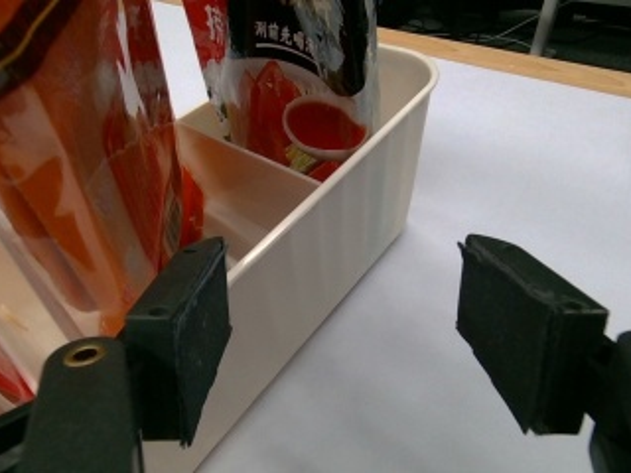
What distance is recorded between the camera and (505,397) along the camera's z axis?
0.083m

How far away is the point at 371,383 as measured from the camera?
188 millimetres

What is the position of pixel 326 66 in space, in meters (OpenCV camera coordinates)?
(0.004, -0.061, 0.154)

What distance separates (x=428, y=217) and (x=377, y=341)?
86 millimetres

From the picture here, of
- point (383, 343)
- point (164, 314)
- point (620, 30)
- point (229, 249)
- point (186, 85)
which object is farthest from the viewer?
point (620, 30)

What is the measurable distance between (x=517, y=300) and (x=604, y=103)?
30.4 centimetres

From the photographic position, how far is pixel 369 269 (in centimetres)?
22.8

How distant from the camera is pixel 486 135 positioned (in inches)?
11.63

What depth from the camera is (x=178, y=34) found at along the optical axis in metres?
0.466

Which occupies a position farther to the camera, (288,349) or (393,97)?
(393,97)

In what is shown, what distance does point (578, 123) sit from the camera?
0.295m

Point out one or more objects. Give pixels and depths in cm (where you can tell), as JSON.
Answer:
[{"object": "clear red bag", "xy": [70, 168]}, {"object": "bin", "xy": [336, 227], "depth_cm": 15.9}, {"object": "sheet", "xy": [531, 168], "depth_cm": 26.9}, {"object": "divider", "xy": [237, 164], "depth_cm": 21.5}]

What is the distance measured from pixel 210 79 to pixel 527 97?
233mm

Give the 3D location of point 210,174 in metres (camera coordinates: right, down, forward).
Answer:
(-0.060, -0.036, 0.244)

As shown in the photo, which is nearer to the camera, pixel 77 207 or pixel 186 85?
pixel 77 207

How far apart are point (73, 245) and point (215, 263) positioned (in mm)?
28

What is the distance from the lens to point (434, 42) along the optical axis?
0.423 m

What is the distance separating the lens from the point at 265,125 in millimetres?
200
